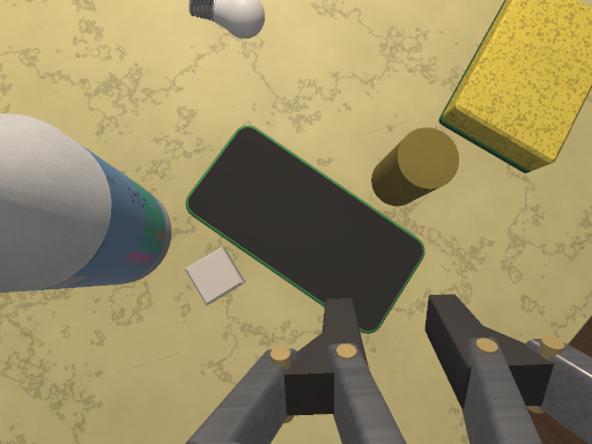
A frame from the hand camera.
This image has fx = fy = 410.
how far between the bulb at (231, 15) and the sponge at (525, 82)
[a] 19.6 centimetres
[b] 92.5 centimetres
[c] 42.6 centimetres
a
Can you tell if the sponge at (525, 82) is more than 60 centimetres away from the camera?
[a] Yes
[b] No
b
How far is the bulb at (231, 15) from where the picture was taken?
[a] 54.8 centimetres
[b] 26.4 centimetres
b
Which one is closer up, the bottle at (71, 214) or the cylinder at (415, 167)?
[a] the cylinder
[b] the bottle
b
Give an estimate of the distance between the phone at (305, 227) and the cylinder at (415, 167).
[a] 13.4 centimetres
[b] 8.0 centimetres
b
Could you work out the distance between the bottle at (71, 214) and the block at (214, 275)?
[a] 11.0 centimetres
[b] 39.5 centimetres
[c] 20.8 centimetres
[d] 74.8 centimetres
a
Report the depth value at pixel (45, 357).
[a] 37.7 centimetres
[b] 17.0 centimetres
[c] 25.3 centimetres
c
